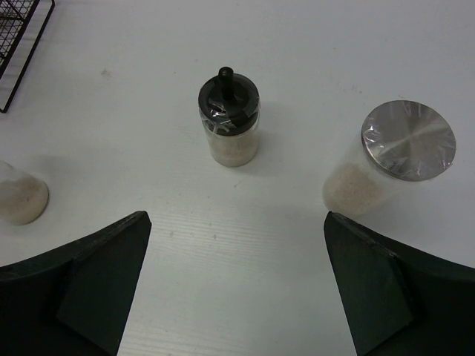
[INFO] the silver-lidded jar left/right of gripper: Right.
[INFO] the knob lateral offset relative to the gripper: Left by 8 mm.
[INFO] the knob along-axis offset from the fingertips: 155 mm.
